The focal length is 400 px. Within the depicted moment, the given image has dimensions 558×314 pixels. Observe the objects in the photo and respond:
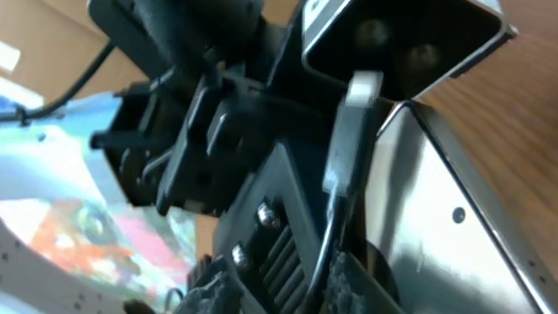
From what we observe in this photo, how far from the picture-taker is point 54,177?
0.238 meters

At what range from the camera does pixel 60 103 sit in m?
0.249

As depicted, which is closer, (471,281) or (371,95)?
(471,281)

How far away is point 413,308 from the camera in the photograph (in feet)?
0.277

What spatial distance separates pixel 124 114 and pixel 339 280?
193 millimetres

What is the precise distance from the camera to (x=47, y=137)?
22.5cm

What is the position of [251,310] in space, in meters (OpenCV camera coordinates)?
(-0.009, 0.050, 0.132)

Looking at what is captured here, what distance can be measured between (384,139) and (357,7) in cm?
3.5

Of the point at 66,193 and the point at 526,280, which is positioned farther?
the point at 66,193

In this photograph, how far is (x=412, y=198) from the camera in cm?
9.2

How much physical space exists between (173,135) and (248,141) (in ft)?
0.343

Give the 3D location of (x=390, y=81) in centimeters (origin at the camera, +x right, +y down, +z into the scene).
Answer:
(3.4, -2.3, 12.1)

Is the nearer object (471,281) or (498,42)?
(471,281)

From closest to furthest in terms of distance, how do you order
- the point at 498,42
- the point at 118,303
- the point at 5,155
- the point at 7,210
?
the point at 498,42, the point at 5,155, the point at 118,303, the point at 7,210

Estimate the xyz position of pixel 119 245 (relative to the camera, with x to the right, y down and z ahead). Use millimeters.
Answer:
(-444, 248, 1113)

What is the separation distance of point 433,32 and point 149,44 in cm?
13.7

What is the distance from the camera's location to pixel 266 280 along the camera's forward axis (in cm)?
13.1

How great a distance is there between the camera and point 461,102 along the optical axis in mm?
419

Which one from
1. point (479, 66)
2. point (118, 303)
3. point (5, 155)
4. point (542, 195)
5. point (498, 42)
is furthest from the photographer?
point (118, 303)

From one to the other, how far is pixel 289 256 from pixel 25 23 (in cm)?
93.0

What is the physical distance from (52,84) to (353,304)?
38.63 inches

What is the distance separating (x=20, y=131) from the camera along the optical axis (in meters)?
0.229

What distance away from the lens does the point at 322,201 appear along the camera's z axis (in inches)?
4.57
